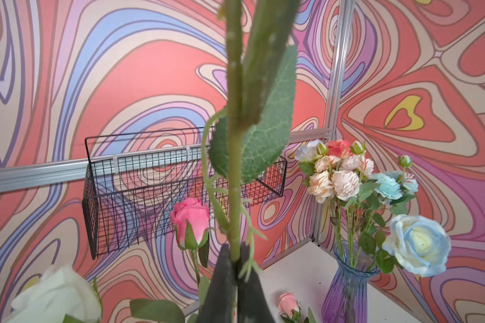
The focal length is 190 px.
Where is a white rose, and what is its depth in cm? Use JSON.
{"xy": [418, 240], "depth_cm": 29.2}
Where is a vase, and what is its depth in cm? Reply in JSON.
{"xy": [345, 304], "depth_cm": 48.4}
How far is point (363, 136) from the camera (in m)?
0.68
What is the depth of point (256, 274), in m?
0.08
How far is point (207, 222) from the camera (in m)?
0.26
